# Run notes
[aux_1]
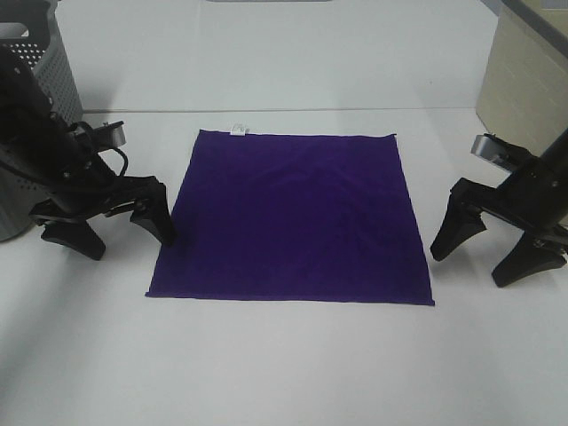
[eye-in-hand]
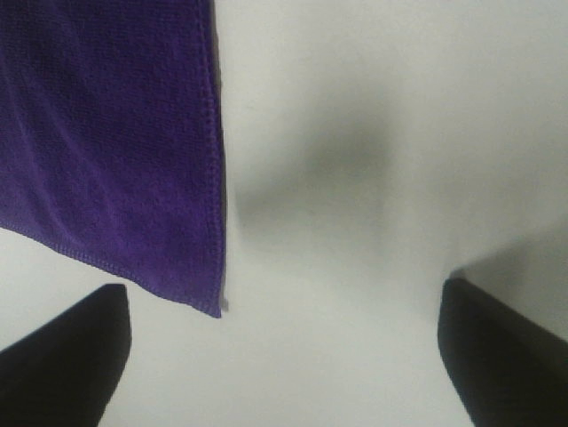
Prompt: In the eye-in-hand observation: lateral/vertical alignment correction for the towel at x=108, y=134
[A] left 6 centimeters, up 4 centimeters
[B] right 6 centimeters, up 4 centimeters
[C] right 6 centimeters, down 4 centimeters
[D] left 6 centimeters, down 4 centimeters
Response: A

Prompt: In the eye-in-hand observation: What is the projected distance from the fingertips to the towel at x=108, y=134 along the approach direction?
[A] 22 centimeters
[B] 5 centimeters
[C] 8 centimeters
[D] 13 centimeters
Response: B

